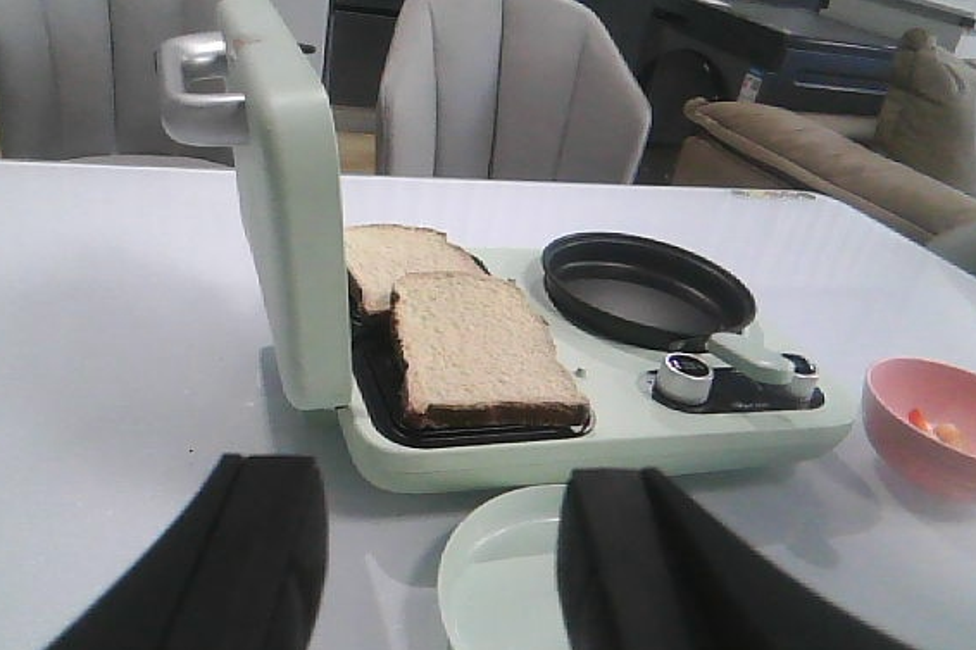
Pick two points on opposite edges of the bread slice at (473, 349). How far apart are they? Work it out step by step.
Physical size ≈ 9.9 cm
Edge pixels: (399, 350), (554, 348)
Size in pixels = √((554 - 399)² + (350 - 348)²) = 155 px
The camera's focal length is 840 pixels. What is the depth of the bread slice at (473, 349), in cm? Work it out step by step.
Depth = focal length × physical size / size in pixels = 840 × 9.9 / 155 = 53.7 cm
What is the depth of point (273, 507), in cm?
10.0
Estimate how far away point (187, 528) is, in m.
0.10
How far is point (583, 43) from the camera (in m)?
1.46
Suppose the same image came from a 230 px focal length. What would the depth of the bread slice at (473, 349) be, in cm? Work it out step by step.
Depth = focal length × physical size / size in pixels = 230 × 9.9 / 155 = 14.7 cm
